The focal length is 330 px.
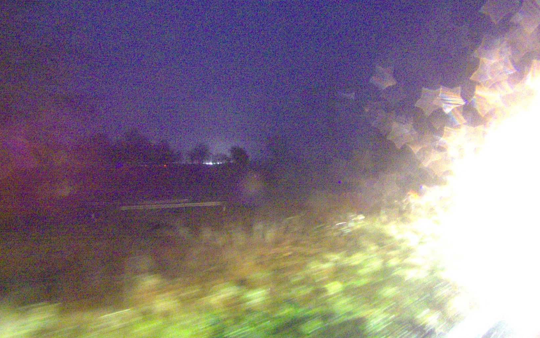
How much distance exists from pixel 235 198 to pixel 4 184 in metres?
25.1

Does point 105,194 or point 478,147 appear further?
point 105,194

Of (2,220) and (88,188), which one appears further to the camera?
(88,188)

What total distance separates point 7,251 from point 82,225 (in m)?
6.92

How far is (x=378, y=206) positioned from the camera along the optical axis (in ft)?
44.2

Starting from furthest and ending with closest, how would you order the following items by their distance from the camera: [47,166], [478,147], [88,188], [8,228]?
[88,188] > [478,147] > [8,228] > [47,166]

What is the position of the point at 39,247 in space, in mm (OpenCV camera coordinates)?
(-12719, 4162, 18462)

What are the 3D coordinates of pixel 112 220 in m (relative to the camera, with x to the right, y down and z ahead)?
(-12.82, 4.07, 27.16)

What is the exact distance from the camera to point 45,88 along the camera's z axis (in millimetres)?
20237

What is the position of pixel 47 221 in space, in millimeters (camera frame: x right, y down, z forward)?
(-18417, 4169, 27744)

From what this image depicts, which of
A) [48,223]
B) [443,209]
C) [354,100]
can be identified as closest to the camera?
[354,100]

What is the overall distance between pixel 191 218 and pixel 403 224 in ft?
78.5

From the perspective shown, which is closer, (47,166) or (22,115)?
(47,166)

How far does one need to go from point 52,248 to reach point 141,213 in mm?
11095

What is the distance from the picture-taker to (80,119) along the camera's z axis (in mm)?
19879

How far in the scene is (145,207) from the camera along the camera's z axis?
102 ft

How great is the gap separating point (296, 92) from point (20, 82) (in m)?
22.4

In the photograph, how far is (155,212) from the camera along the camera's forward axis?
30864mm

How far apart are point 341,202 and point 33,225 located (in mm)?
22811

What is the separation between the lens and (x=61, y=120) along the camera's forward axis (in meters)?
22.5

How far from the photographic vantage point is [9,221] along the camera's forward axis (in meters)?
21.5

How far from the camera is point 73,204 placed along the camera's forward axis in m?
38.6

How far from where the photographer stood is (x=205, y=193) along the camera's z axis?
5451cm
